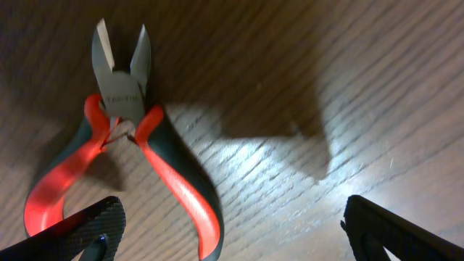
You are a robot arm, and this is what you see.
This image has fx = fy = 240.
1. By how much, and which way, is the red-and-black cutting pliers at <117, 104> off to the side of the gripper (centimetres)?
For the red-and-black cutting pliers at <117, 104>: 3.7 cm to the left.
